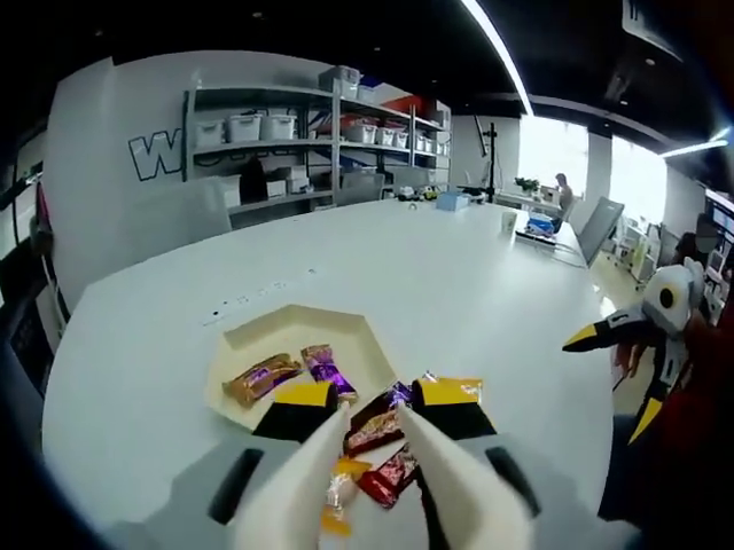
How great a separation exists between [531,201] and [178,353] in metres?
3.393

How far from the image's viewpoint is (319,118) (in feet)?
8.283

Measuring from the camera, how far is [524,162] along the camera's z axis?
13.683 ft

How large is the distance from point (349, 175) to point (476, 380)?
2355 millimetres

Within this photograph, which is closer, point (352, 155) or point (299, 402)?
point (299, 402)

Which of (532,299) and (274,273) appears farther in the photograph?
(274,273)

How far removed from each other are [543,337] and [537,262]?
0.372 metres

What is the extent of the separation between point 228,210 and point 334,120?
1.318 metres

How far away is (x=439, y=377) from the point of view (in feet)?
0.831

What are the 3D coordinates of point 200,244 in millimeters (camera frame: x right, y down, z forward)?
(-633, -114, 725)

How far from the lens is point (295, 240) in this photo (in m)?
0.730

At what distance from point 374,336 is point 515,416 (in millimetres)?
190

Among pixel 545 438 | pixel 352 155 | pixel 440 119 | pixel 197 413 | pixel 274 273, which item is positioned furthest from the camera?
pixel 440 119

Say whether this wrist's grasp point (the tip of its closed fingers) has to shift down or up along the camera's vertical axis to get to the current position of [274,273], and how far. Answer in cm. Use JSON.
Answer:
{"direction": "up", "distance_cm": 5.6}

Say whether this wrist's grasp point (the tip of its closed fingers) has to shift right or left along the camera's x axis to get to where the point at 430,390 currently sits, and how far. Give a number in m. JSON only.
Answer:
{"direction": "right", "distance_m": 0.026}

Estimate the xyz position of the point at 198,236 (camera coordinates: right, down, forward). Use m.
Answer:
(-0.709, -0.160, 0.801)

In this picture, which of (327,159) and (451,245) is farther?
(327,159)

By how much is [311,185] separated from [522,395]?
2784 mm

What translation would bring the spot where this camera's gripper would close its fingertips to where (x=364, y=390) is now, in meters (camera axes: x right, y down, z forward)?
(-0.006, 0.071, 0.112)

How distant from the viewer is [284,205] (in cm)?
254.9

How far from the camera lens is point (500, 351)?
0.290 metres

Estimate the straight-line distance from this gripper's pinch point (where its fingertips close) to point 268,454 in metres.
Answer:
0.077

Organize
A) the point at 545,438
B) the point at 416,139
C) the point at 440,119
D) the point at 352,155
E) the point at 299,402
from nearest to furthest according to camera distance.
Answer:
the point at 299,402, the point at 545,438, the point at 352,155, the point at 416,139, the point at 440,119

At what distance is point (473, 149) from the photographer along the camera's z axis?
4.496 meters

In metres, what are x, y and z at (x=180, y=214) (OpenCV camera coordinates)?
(-0.778, -0.247, 0.735)

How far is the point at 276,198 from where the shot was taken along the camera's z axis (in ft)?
6.626

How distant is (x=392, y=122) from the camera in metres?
3.307
